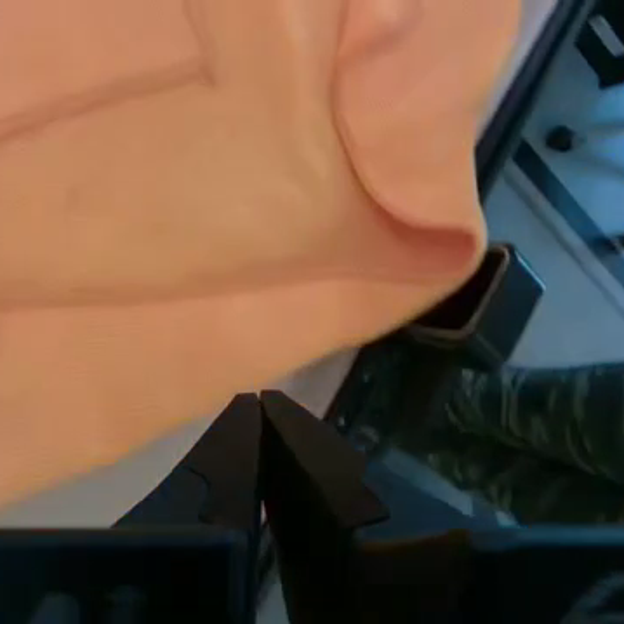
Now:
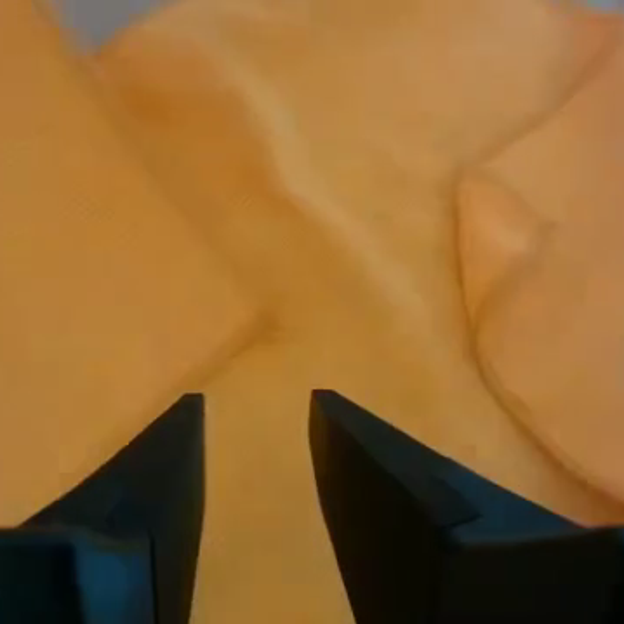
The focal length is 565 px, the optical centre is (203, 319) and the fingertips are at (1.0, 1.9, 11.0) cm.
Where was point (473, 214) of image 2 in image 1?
out of view
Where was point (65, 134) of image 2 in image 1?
out of view
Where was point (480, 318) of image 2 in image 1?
[345, 63]
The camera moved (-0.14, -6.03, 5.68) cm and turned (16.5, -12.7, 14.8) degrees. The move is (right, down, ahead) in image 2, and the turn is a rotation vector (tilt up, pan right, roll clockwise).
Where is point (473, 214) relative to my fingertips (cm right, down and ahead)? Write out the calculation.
In image 1: out of view, so can't triangulate
Depth ≈ 21.1 cm
Right of the camera = (x - centre x) · depth / focal length = (473 - 203) · 21.1 / 565 = 10.1 cm
Down from the camera = (y - centre y) · depth / focal length = (214 - 319) · 21.1 / 565 = -3.9 cm
Offset = (right, down, depth) - fingertips = (10.1, -3.9, 21.1) - (1.0, 1.9, 11.0) = (9.1, -5.8, 10.1) cm
Between the fingers? no
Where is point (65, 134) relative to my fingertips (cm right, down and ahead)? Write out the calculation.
In image 1: out of view, so can't triangulate
Depth ≈ 19.4 cm
Right of the camera = (x - centre x) · depth / focal length = (65 - 203) · 19.4 / 565 = -4.7 cm
Down from the camera = (y - centre y) · depth / focal length = (134 - 319) · 19.4 / 565 = -6.4 cm
Offset = (right, down, depth) - fingertips = (-4.7, -6.4, 19.4) - (1.0, 1.9, 11.0) = (-5.7, -8.3, 8.4) cm
Between the fingers? no
